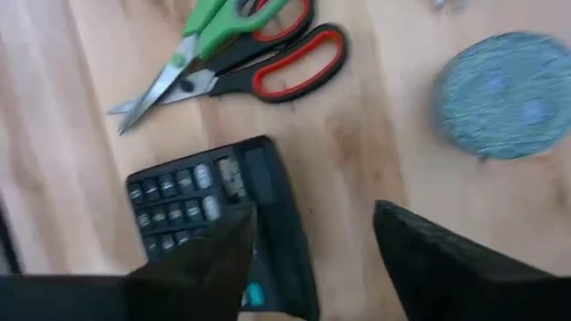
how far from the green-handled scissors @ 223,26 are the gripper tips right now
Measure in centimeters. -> About 14.3 centimeters
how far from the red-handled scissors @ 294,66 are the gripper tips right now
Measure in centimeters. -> About 12.0 centimeters
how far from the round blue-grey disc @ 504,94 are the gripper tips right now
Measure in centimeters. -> About 11.2 centimeters
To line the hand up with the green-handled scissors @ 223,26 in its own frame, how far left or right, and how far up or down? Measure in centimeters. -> Left by 5.2 centimeters, then up by 7.3 centimeters
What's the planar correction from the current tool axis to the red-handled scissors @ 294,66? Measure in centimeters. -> Left by 0.5 centimeters, then up by 4.8 centimeters
